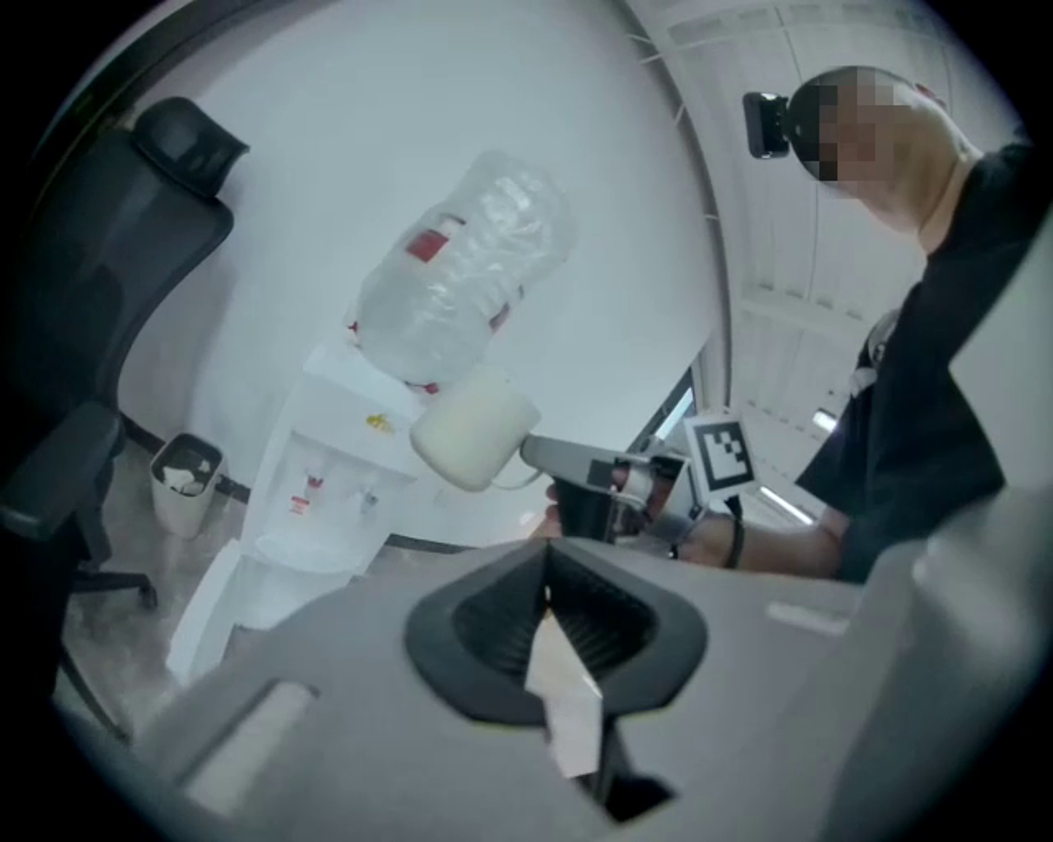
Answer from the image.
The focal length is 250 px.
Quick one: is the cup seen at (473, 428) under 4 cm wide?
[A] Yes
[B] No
B
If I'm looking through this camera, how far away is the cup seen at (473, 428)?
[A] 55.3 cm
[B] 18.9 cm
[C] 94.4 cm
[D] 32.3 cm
B
